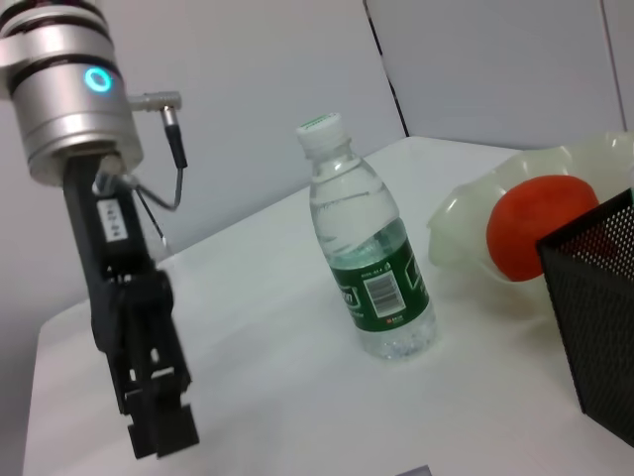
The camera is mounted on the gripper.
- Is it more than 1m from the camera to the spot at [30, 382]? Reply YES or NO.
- NO
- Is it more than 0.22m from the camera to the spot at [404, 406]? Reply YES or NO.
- YES
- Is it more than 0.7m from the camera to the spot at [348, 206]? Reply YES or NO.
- NO
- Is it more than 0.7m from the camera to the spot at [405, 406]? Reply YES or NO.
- NO
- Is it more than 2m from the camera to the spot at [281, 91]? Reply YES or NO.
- NO
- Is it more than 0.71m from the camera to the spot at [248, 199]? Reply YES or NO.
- YES
